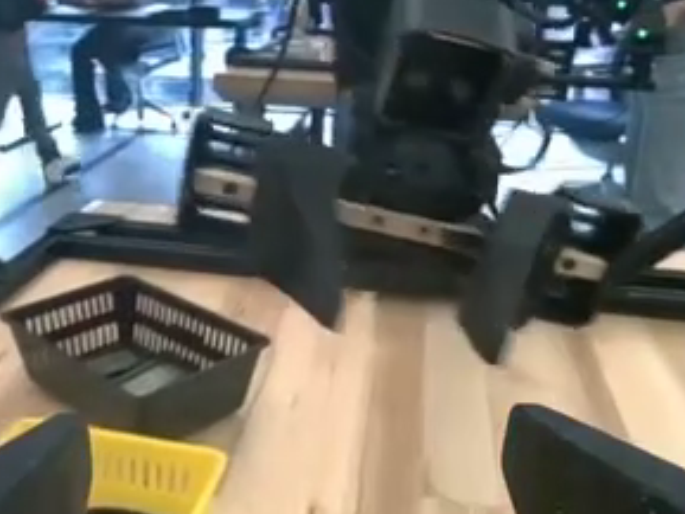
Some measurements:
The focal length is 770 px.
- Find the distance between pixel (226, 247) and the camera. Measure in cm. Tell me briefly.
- Estimated at 75.2 centimeters.
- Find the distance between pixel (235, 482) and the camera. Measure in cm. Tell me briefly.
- Estimated at 43.6 centimeters.
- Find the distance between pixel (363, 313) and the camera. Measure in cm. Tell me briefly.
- Estimated at 66.5 centimeters.
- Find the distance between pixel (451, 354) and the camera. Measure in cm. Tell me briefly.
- Estimated at 60.6 centimeters.
